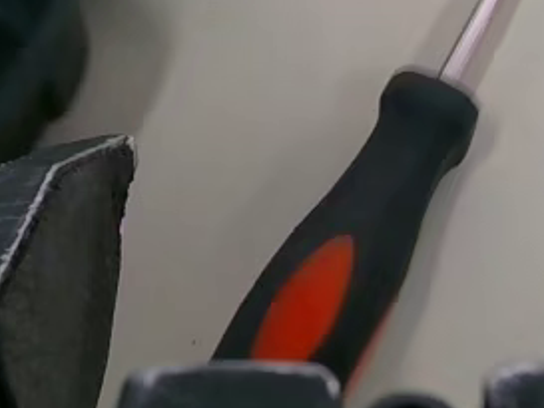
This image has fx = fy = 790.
How far apart, point to point, are point (445,211) and point (411,186), in mm? Tell me briefly.
roughly 9 millimetres

How far apart, point to point, are point (182,130) and point (411,335), in mm? Tell me briefly.
roughly 66 millimetres

How far apart, point to point, are point (343,114) and point (72,84), in mm? Tell me briefly.
roughly 59 millimetres

Need depth of point (411,186) from the camera. Use mm. Tell me briefly.
Its depth is about 160 millimetres.

From the camera, how far is point (72,84), in mm? Tell me briefly.
Its depth is about 170 millimetres.

Given 300 millimetres, is point (411,335) nearer the camera than that?
yes

I'd like the distance from the camera to point (343,114). Use mm. Tell me briefly.
Around 174 millimetres.

Camera distance of point (301,92), in mm? Tell me briefly.
Around 177 millimetres.

